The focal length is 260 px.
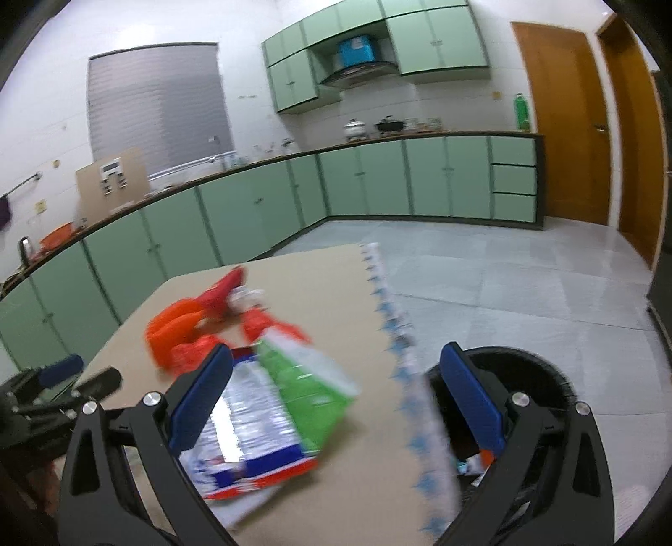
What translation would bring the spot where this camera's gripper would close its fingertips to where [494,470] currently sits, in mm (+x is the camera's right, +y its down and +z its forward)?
(36, 10, -90)

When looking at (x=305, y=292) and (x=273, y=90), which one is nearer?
(x=305, y=292)

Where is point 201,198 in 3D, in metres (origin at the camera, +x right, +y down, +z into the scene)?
(-0.932, -0.523, 1.530)

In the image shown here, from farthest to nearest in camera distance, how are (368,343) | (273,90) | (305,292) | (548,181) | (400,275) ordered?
(273,90)
(548,181)
(400,275)
(305,292)
(368,343)

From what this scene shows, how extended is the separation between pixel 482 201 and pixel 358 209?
46.90 inches

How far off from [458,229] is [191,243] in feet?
6.426

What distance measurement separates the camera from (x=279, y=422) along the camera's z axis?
0.165m

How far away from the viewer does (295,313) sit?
35.0 centimetres

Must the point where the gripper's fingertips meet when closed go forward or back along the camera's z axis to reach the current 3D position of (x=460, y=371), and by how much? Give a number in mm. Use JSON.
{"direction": "back", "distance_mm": 43}

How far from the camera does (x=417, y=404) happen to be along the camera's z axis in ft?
0.605

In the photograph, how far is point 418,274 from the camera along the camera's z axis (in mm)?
1388

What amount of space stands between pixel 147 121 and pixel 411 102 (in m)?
2.447

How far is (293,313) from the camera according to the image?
353 millimetres

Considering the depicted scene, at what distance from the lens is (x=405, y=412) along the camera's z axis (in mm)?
182

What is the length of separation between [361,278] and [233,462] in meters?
0.311

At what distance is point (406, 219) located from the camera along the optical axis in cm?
223.6

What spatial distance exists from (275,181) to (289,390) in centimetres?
211.4

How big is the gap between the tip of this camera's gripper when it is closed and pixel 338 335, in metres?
0.165

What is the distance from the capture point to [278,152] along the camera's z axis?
8.605 ft

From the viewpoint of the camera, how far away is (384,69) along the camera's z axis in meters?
1.771

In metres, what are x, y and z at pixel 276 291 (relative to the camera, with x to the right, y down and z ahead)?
(-0.103, 0.026, 0.422)

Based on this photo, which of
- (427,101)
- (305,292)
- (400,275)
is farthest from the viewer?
(427,101)

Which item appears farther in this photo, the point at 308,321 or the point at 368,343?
the point at 308,321

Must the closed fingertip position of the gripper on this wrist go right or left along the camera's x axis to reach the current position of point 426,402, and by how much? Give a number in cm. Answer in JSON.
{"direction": "right", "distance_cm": 7.2}

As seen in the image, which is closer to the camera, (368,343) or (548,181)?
(368,343)

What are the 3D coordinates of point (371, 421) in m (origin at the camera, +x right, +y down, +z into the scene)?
(0.027, 0.117, 0.183)

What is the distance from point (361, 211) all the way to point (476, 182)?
45.11 inches
